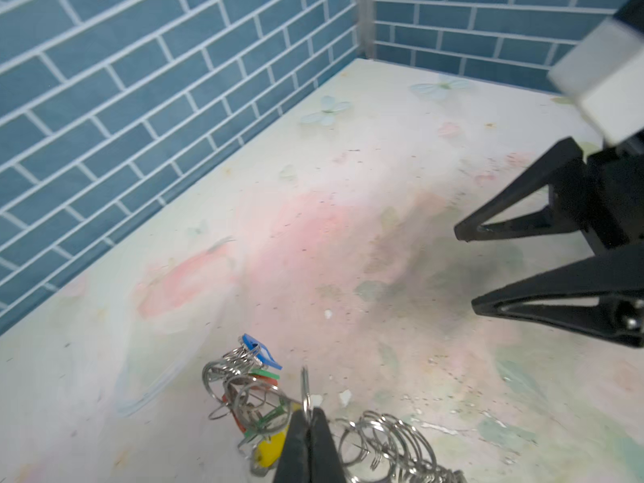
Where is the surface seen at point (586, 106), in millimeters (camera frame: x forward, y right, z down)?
(99, 87, -41)

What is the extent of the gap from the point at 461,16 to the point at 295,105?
0.37 metres

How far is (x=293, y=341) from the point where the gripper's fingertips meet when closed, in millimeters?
249

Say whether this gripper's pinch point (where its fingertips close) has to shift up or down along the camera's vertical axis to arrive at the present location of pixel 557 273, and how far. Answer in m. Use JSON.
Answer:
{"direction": "up", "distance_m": 0.043}

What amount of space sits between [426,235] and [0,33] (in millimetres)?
589

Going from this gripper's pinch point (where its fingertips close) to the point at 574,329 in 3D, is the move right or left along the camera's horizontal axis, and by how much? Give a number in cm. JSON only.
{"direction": "right", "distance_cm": 13.3}

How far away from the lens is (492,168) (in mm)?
442

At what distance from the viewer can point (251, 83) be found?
0.59 meters

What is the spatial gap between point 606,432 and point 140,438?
47.1 centimetres

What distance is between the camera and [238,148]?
2.078 ft

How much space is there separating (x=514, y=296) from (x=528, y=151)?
39.4 centimetres

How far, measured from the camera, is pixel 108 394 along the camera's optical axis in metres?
0.33

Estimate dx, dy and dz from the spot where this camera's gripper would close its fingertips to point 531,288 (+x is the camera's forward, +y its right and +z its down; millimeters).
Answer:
(59, 117, -35)

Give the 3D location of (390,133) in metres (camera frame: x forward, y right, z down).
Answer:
(0.537, 0.127, -0.186)

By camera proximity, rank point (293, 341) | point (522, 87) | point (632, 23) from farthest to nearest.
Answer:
point (522, 87) > point (293, 341) > point (632, 23)

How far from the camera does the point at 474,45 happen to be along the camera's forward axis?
2.005 ft

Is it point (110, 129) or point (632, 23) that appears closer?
point (632, 23)

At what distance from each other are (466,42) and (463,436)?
2.249ft

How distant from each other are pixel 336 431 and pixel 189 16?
24.11 inches

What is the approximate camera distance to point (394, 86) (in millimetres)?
630

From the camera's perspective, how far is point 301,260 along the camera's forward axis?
1.312ft

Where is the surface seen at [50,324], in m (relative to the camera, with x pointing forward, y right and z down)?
(0.410, -0.448, 0.126)

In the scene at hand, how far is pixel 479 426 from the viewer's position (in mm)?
254

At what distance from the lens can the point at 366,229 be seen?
0.41 metres

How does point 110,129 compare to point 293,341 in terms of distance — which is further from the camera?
point 110,129

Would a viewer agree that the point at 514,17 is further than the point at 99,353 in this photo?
Yes

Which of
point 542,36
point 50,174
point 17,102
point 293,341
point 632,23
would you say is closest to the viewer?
point 632,23
